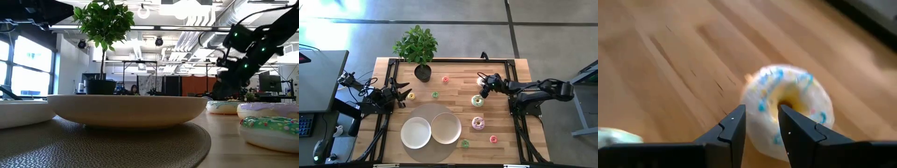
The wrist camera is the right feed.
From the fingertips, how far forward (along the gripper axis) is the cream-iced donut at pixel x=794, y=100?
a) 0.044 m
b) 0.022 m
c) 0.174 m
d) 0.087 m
b
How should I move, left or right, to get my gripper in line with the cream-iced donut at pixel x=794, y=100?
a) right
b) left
a
